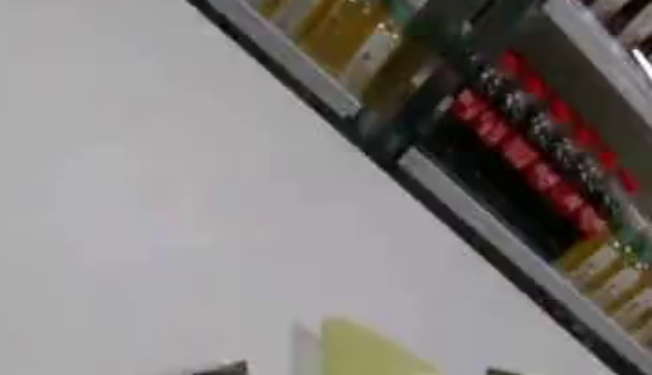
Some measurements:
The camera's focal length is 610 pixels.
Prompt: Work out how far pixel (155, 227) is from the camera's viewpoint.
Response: Along the camera's viewing axis, pixel (155, 227) is 25 cm out.

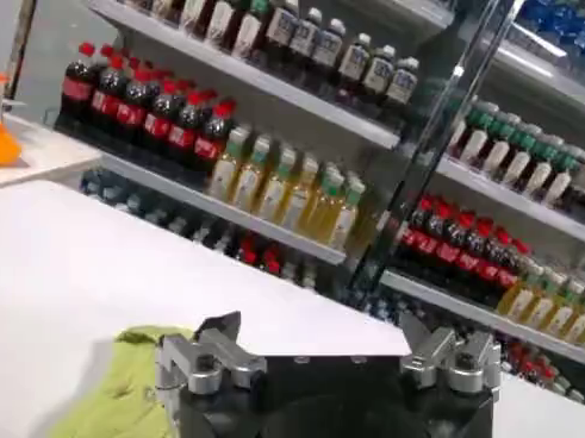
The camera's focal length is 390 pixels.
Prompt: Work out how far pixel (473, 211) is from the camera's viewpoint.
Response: Along the camera's viewing axis, pixel (473, 211) is 141 cm out.

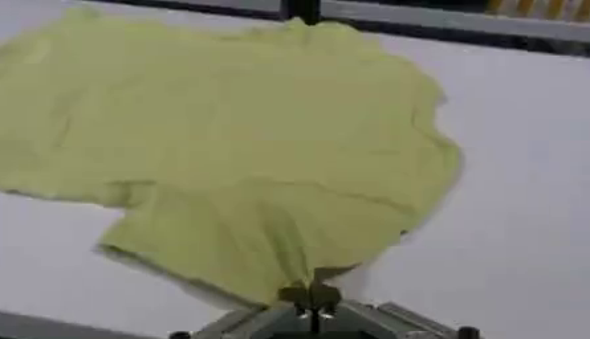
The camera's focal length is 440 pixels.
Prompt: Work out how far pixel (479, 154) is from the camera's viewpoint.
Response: Along the camera's viewing axis, pixel (479, 154) is 40 cm out.

